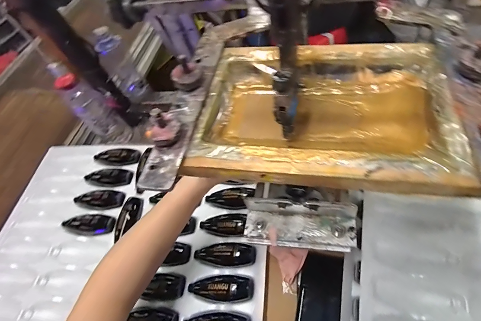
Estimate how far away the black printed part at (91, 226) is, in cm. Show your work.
Endpoints: (61, 224), (114, 224)
True span ~ 10.5 cm
Span in the image = 114 - 61 = 53 px
Focal length ~ 290 px
Depth = focal length * true span / span in the image = 290 * 10.5 / 53 = 57.5 cm
